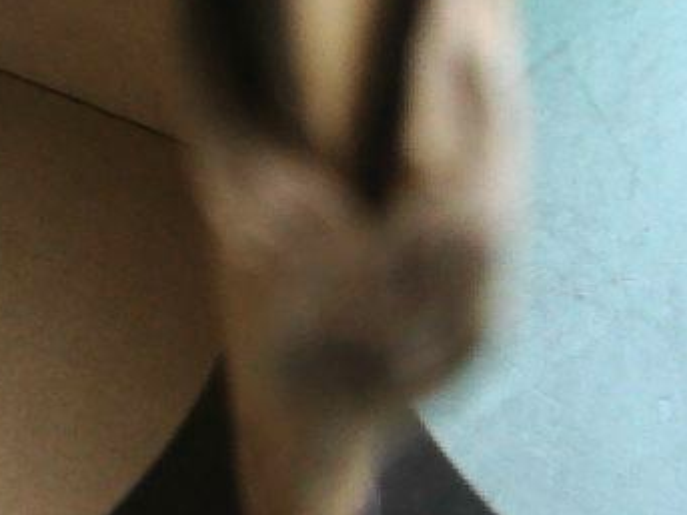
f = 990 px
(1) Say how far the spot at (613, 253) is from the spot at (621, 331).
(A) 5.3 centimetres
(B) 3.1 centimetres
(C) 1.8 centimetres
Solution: (C) 1.8 centimetres
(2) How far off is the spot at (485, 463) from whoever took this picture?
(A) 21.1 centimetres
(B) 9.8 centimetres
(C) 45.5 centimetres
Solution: (A) 21.1 centimetres
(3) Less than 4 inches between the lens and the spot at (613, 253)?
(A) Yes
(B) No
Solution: (B) No
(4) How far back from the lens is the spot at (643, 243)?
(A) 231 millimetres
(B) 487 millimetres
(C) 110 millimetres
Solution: (A) 231 millimetres
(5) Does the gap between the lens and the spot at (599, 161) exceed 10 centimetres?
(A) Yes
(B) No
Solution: (A) Yes
